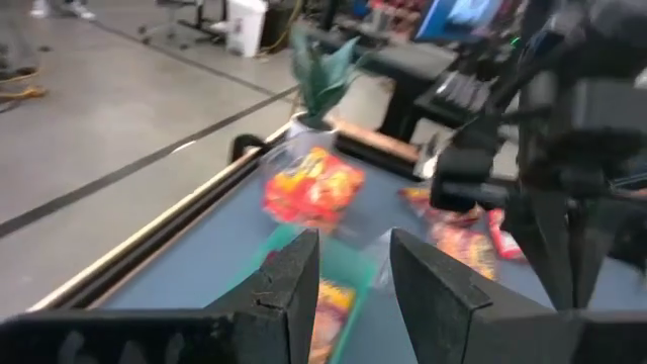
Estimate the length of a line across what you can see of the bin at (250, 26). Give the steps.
True size ≈ 38.4 cm
Edge pixels: (229, 28), (262, 28)
Size in pixels = 262 - 229 = 33 px
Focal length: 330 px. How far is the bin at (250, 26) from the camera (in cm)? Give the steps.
Depth = focal length * true size / size in pixels = 330 * 38.4 / 33 = 384.0 cm
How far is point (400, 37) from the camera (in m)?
1.327
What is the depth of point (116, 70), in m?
2.720
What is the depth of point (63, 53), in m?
2.740
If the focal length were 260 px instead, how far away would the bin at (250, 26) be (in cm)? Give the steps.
Depth = focal length * true size / size in pixels = 260 * 38.4 / 33 = 302.5 cm
